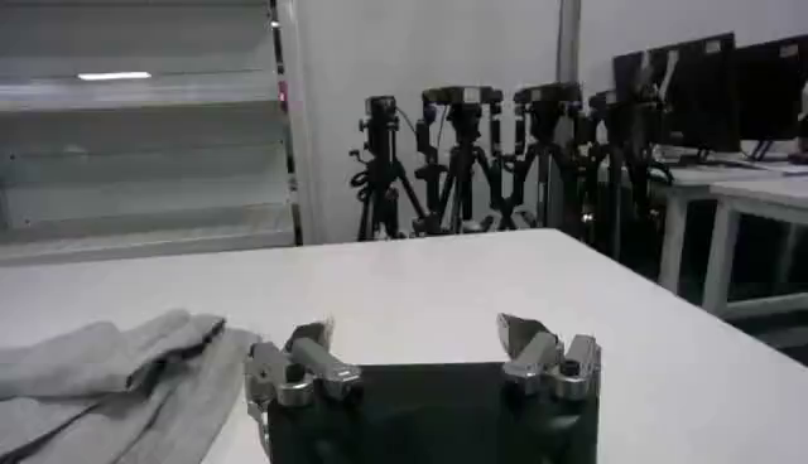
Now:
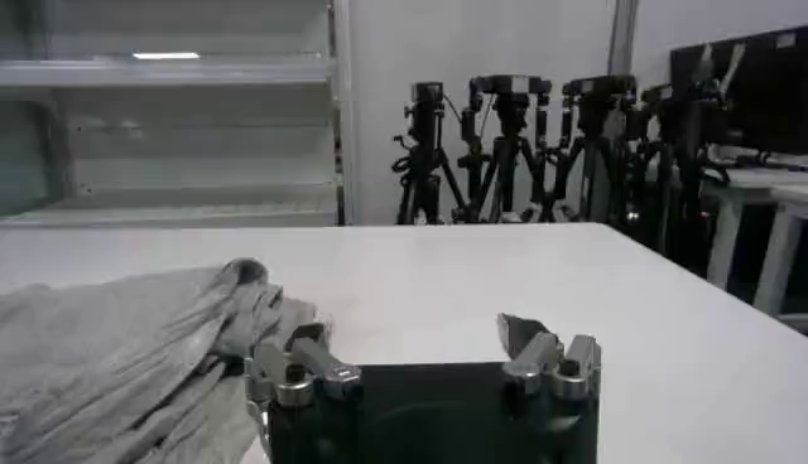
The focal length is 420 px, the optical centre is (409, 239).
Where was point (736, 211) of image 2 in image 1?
[682, 207]
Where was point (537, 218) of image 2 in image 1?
[497, 225]
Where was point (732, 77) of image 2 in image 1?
[669, 82]
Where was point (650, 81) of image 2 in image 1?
[596, 87]
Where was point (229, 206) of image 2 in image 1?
[182, 230]
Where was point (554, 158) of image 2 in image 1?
[510, 165]
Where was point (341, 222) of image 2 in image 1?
[299, 241]
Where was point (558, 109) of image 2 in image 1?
[511, 117]
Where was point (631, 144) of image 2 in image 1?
[581, 148]
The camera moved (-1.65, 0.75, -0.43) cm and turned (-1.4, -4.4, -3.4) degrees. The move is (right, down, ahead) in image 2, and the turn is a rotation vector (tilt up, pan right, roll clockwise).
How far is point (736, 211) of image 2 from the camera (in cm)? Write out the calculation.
In image 1: (682, 207)
Lens distortion: small
Without the rotation = (682, 207) rotated by (1.4, 4.4, 3.4) degrees = (733, 213)
Shift in x = 733 - 736 = -3 px, too small to triangulate
Depth ≈ 121.9 cm
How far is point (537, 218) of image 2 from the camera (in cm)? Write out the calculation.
In image 1: (497, 225)
Lens distortion: small
Without the rotation = (497, 225) rotated by (1.4, 4.4, 3.4) degrees = (532, 221)
Shift in x = 532 - 537 = -5 px, too small to triangulate
Depth ≈ 139.4 cm
